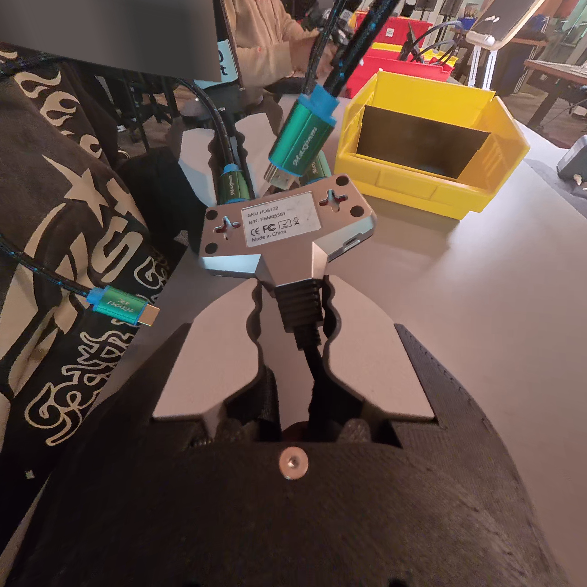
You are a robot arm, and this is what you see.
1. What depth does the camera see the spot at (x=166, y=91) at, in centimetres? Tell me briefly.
Looks like 146.6cm.
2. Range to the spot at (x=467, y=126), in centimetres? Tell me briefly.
46.5cm, roughly.
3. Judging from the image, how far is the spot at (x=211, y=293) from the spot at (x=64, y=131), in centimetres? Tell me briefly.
Approximately 21.1cm.
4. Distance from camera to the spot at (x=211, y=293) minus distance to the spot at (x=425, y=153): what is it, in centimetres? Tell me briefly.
That's about -17.9cm.
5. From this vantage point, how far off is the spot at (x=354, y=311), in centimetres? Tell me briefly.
Depth: 9.9cm.
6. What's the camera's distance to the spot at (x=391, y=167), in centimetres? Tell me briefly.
31.7cm or so.
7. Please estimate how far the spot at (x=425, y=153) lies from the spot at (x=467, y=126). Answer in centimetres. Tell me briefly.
I get 14.4cm.
